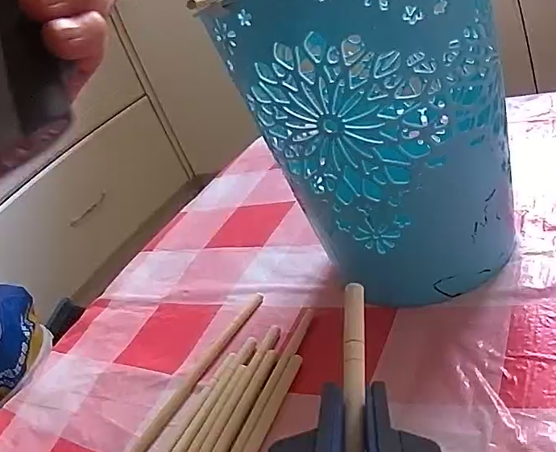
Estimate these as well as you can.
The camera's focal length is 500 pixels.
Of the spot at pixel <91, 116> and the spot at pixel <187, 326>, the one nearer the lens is the spot at pixel <187, 326>.
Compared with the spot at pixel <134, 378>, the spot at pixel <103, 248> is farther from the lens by 112.6 centimetres.
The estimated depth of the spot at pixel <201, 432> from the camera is 21.2 centimetres.
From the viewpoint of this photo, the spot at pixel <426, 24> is 15.9 centimetres away.
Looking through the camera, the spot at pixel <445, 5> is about 15.8 centimetres away.
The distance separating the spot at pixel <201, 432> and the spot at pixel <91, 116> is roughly 135.3 centimetres.
